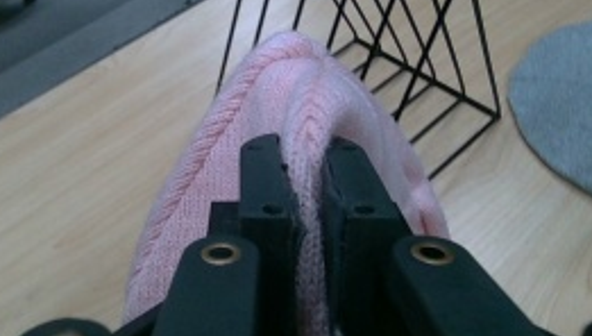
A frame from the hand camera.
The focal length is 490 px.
[INFO] farther one between the spot at pixel (429, 130) and the spot at pixel (552, 10): the spot at pixel (552, 10)
[INFO] the spot at pixel (429, 173) → the spot at pixel (103, 289) length: 260 mm
[INFO] the spot at pixel (73, 66) distance from lens: 1441 mm
[INFO] the spot at pixel (497, 250) z-depth: 349 mm
[INFO] viewer distance to the spot at pixel (579, 96): 421 mm
[INFO] the spot at pixel (552, 10) / the spot at pixel (579, 96) distance: 129 mm
